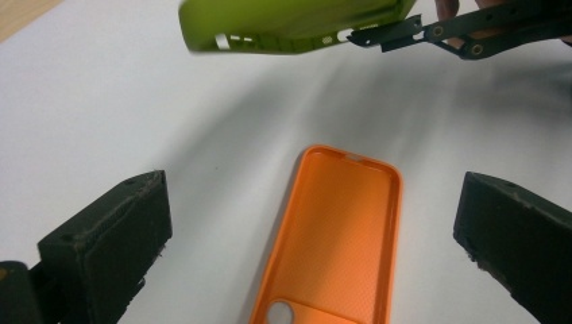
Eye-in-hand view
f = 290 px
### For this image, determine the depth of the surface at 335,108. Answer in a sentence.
From the lens, the surface at 335,108 is about 25.2 cm away.

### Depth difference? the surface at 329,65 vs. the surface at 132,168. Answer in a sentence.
Subtracting the depth of the surface at 132,168 from that of the surface at 329,65 gives 6.1 cm.

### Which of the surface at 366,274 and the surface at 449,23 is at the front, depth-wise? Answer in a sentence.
Between the surface at 366,274 and the surface at 449,23, the lens is nearest to the surface at 449,23.

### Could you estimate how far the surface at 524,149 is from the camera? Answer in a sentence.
From the lens, the surface at 524,149 is about 24.0 cm away.

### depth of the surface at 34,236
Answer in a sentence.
The surface at 34,236 lies at roughly 18.9 cm from the camera.

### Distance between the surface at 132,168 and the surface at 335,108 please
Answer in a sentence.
The actual distance between the surface at 132,168 and the surface at 335,108 is close to 16.7 cm.

